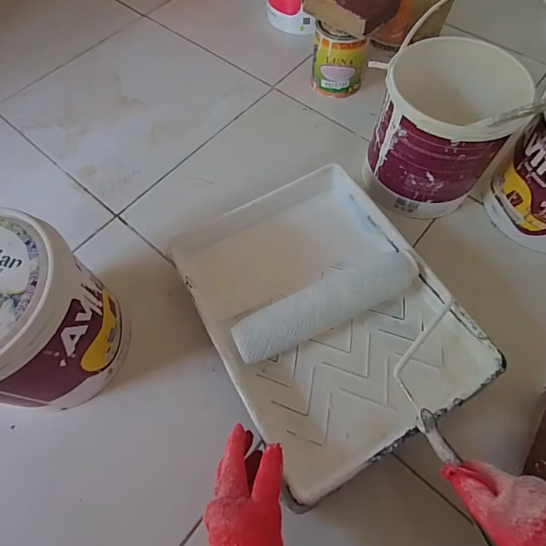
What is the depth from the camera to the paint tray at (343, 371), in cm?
50.9
